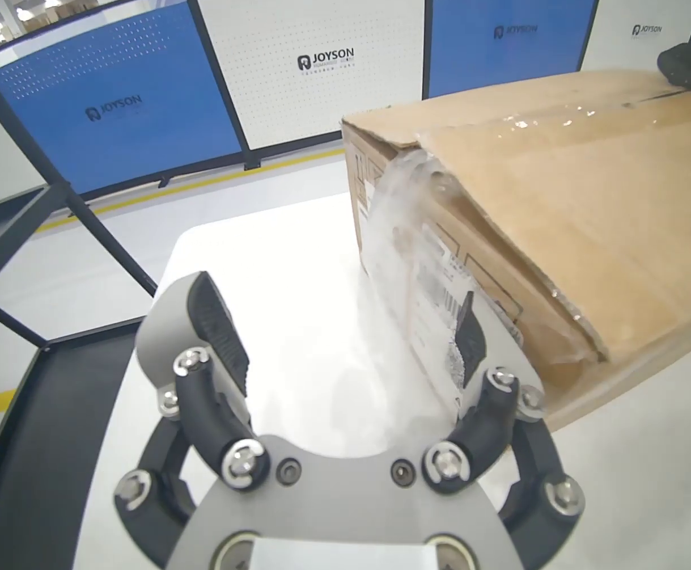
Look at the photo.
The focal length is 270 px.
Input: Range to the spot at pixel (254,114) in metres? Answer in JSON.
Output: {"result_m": 2.01}
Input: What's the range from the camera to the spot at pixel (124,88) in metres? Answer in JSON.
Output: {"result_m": 1.67}
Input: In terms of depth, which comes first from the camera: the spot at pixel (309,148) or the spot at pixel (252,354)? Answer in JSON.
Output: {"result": "spot at pixel (252,354)"}
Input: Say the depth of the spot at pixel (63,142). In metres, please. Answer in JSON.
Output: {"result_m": 1.77}
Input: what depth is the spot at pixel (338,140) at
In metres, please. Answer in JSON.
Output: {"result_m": 2.33}
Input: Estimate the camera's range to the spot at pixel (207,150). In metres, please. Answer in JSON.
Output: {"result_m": 2.09}
